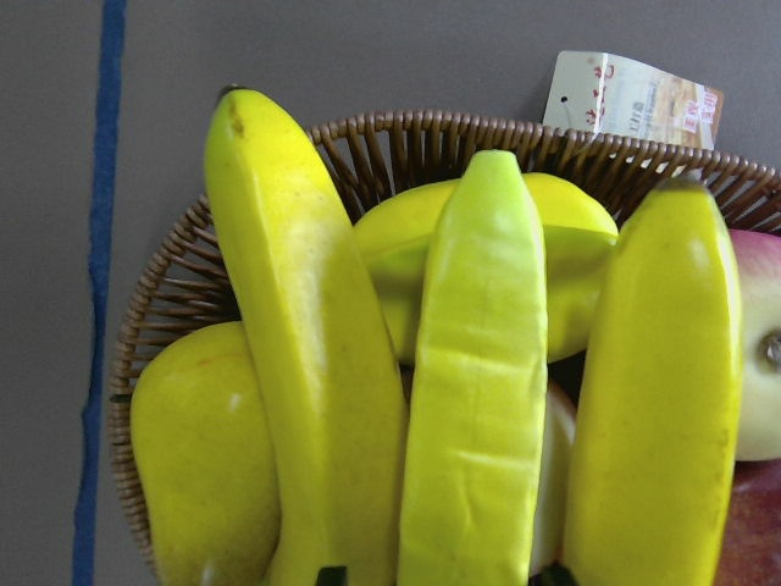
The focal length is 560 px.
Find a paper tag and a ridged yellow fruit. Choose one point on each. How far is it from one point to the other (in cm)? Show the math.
Paper tag: at (603, 92), depth: about 22.8 cm
Ridged yellow fruit: at (326, 366), depth: about 15.2 cm
Offset across the image: about 14.4 cm
Depth offset = 22.8 - 15.2 = 7.6 cm
Straight-line distance = sqrt(offset across the image^2 + depth offset^2) = sqrt(14.4^2 + 7.6^2) = 16.3 cm
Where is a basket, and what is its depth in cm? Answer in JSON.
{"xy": [378, 153], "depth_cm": 20.3}
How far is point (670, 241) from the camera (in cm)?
14.8
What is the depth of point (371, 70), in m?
0.236
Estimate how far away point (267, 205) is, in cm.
15.5
